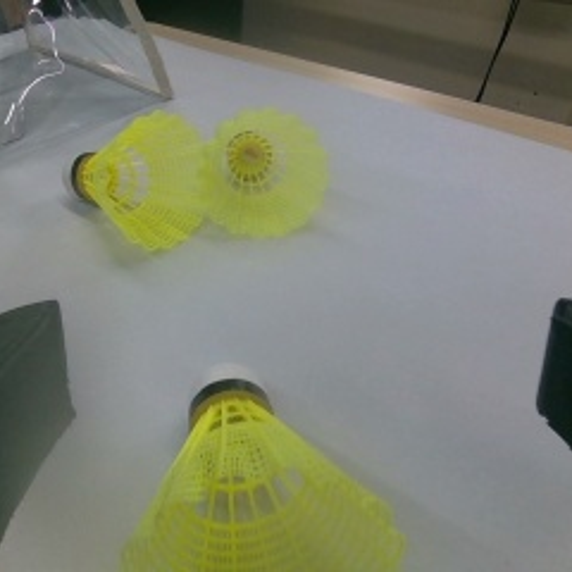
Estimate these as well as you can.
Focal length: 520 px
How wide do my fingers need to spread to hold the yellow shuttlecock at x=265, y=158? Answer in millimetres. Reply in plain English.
For the yellow shuttlecock at x=265, y=158, the width is 61 mm.
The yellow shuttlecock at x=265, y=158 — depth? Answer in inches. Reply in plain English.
Seen from the camera, the yellow shuttlecock at x=265, y=158 lies at a depth of 10.0 in.
